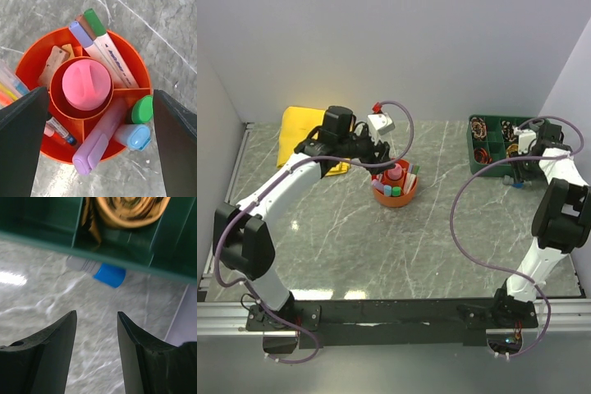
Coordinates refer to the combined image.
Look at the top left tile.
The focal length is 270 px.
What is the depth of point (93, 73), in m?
0.226
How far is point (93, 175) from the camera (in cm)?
35.1
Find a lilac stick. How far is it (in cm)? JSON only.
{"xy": [99, 138], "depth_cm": 27.1}
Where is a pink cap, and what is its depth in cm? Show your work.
Pixel: (86, 86)
Opposite edges: (69, 101), (104, 66)
Span in the image = √((104 − 69)² + (101 − 66)²) = 49 px
True span ≈ 4.2 cm
Depth = focal length × true span / span in the image = 270 × 4.2 / 49 = 23.1 cm
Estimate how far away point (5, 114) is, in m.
0.102
